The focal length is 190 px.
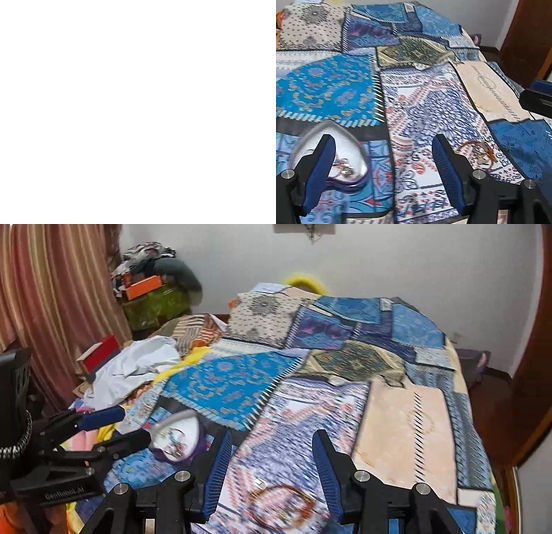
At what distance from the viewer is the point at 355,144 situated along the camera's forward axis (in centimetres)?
22.6

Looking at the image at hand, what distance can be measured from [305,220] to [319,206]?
26mm

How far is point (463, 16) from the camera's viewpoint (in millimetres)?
1678

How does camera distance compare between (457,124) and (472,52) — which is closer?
(457,124)

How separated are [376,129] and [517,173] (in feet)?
0.724

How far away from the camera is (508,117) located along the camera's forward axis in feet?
1.105

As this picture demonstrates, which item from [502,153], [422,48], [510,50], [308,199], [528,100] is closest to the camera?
[308,199]

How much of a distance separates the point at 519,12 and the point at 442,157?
7.551 ft

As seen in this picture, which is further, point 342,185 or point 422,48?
point 422,48

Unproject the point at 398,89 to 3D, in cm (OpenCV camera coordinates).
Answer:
(-3.0, -4.4, 35.9)

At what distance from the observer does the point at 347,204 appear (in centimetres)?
19.2

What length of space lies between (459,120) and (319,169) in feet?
0.757

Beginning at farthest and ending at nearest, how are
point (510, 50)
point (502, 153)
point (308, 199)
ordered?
point (510, 50), point (502, 153), point (308, 199)

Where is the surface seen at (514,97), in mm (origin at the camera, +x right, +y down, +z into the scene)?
(247, -29, 402)

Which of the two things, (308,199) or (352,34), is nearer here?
(308,199)

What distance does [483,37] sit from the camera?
198.9 cm

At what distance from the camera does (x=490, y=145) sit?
26.0 centimetres

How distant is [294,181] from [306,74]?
30.8 centimetres

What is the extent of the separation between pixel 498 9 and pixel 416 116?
2090mm

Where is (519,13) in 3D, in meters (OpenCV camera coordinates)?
(1.284, -1.069, 1.680)

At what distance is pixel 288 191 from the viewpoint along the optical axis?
0.193 feet

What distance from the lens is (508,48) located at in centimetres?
195.7

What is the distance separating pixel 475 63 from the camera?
0.502 metres
